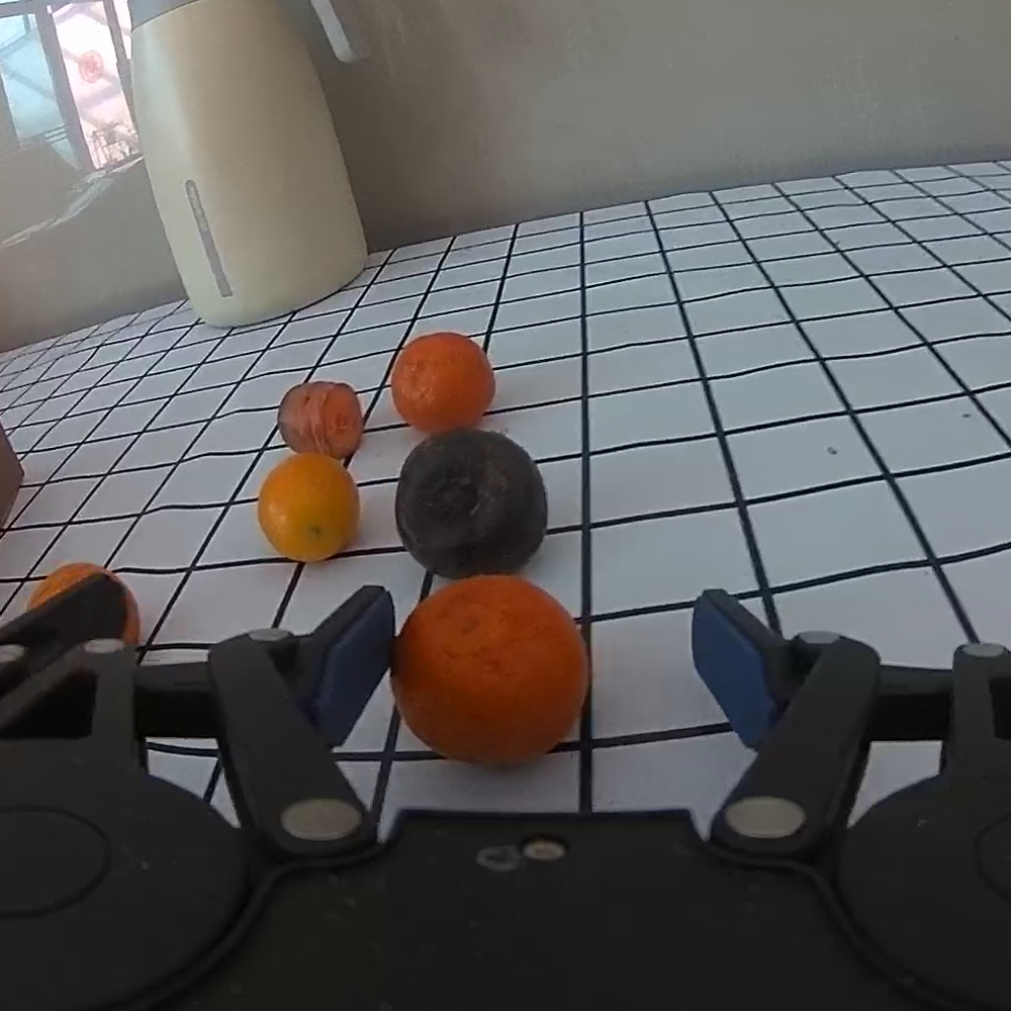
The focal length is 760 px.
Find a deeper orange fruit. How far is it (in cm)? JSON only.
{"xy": [488, 667], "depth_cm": 12.1}
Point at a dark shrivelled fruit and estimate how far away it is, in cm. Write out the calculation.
Location: (471, 498)
Edges: (396, 510), (545, 494)
Span in the image = sqrt((545 - 396)^2 + (510 - 494)^2) = 150 px
Physical span: about 4.2 cm
Distance from the camera = focal length * physical span / span in the image = 760 * 4.2 / 150 = 21.3 cm
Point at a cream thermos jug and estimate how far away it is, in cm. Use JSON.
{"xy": [241, 147], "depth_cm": 41.4}
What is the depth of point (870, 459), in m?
0.22
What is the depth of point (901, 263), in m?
0.35
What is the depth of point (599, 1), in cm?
48.1
